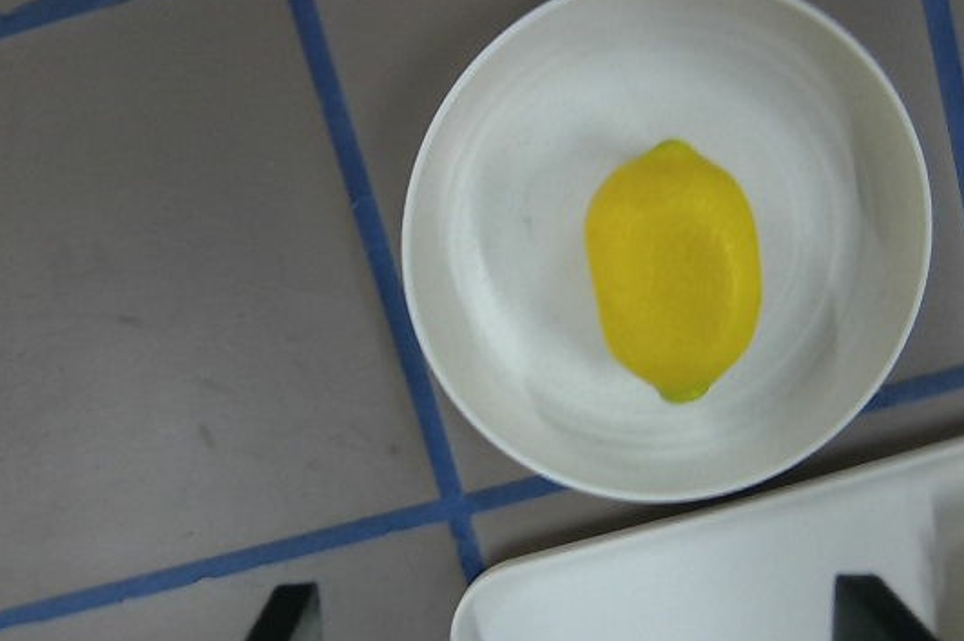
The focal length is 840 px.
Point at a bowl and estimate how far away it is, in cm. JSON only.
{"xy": [709, 58], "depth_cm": 32.1}
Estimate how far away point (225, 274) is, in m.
0.345
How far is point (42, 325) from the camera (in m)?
0.349
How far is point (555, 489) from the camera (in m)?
0.363
